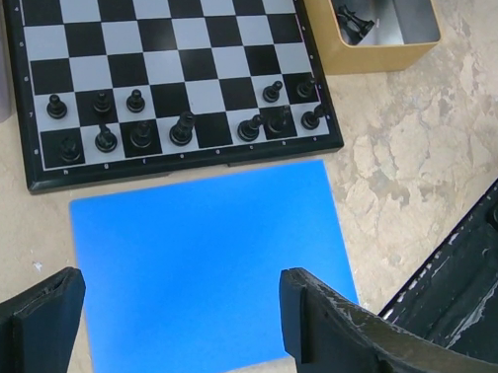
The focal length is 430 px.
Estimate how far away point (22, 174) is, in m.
0.342
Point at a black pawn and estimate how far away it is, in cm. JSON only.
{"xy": [55, 109], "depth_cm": 33.5}
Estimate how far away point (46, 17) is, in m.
0.359
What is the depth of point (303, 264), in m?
0.367
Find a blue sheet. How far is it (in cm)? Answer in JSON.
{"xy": [186, 247], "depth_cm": 35.3}
